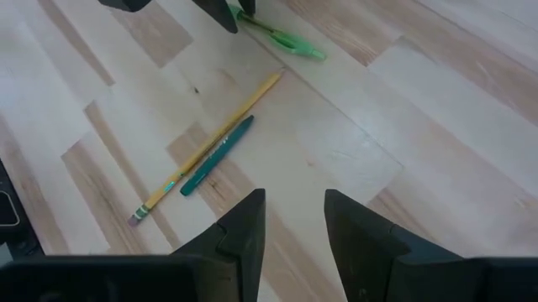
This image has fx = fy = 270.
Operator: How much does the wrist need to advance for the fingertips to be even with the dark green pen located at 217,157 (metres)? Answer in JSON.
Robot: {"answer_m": 0.122}
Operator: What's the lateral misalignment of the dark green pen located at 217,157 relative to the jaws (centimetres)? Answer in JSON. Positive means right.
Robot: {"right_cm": -5.6}
